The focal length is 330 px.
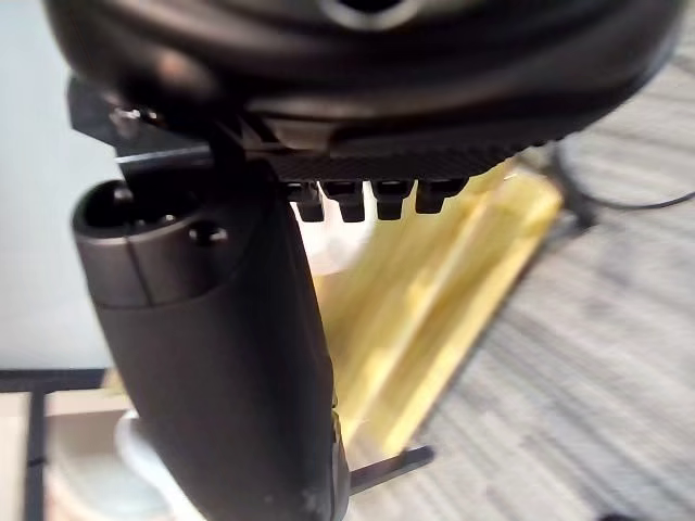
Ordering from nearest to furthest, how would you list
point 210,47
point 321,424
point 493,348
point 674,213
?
point 210,47 < point 321,424 < point 674,213 < point 493,348

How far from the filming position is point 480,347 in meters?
0.629

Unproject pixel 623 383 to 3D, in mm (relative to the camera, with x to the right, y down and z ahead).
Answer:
(398, 175, 482)

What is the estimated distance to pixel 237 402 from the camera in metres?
0.050

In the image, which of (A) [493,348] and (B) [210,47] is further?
(A) [493,348]

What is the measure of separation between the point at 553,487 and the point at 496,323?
0.265 metres

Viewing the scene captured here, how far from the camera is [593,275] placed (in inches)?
20.98

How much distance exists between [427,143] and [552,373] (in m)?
0.618

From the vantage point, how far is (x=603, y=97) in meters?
0.047

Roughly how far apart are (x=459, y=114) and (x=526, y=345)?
62.6 cm

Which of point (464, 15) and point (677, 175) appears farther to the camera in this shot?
point (677, 175)

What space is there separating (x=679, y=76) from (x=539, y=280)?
0.377m

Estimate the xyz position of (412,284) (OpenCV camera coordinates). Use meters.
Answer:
(0.073, 0.025, 0.418)

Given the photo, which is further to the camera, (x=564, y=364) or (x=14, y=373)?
(x=14, y=373)

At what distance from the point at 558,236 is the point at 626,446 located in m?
0.333

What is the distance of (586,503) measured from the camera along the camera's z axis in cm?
48.2

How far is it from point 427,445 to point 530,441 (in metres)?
0.198

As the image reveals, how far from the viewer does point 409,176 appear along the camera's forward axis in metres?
0.067

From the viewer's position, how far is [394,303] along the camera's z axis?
430 mm

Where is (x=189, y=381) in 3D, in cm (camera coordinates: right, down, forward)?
(-2.3, 1.6, 4.6)

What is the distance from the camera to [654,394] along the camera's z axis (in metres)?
0.458

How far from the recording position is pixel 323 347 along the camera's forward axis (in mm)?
70

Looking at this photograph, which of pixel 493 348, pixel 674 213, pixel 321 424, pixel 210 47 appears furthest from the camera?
pixel 493 348
